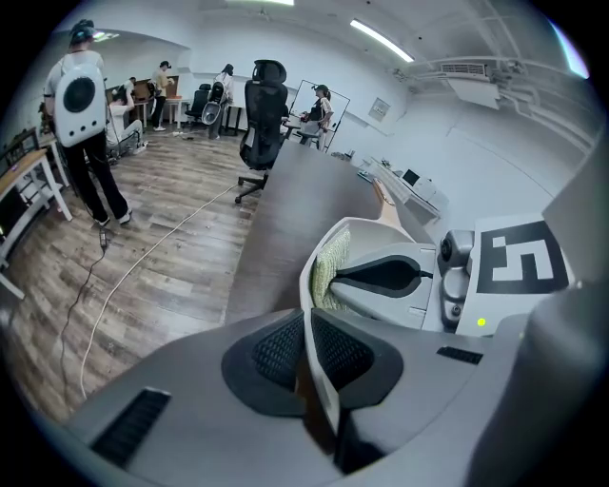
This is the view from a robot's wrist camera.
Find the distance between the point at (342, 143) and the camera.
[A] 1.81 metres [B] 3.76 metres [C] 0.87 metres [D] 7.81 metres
[B]
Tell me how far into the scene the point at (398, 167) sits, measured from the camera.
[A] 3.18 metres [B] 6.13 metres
[A]
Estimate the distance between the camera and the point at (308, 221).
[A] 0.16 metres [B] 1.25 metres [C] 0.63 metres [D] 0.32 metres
[D]
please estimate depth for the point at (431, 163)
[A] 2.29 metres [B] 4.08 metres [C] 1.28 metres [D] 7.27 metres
[A]
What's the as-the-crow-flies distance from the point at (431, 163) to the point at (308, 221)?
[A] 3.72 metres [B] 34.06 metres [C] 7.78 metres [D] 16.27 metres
[A]
